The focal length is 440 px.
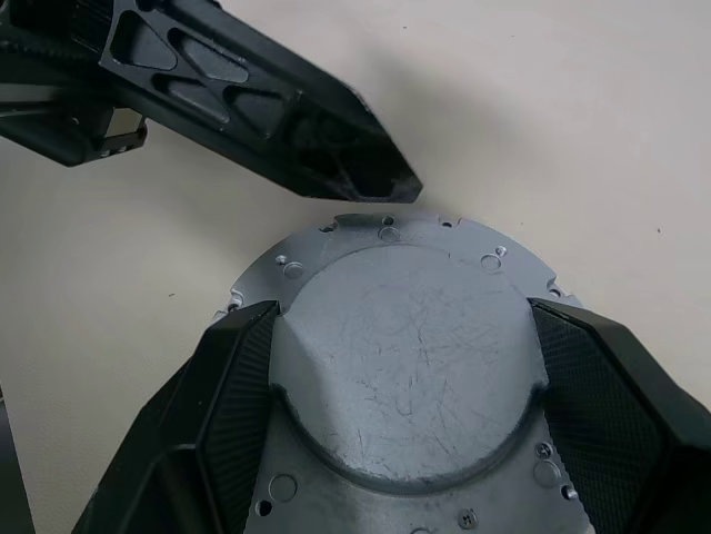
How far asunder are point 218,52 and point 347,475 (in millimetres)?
84

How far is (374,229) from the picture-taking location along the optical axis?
0.113 m

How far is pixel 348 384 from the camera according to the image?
0.286 ft

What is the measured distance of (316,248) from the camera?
0.110m

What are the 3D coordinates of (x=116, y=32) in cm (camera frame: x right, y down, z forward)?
(-4.6, -4.6, 8.4)

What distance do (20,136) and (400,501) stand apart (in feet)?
0.337

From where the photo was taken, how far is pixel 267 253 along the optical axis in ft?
0.362

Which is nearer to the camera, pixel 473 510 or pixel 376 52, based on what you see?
pixel 473 510

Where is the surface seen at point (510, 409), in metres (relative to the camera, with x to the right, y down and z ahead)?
(0.031, 0.027, 0.084)

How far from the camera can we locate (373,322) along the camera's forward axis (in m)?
0.095

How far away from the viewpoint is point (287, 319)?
0.097 m

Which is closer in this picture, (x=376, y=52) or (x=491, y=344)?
(x=491, y=344)

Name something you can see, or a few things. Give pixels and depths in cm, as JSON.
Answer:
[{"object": "motor housing", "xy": [416, 333], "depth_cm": 9.3}]

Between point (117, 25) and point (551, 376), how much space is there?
10.9 centimetres

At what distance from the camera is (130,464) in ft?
0.186

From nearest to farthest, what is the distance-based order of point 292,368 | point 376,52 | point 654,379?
point 654,379, point 292,368, point 376,52

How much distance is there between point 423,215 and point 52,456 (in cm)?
11.7

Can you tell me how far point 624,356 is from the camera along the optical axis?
6.8 centimetres
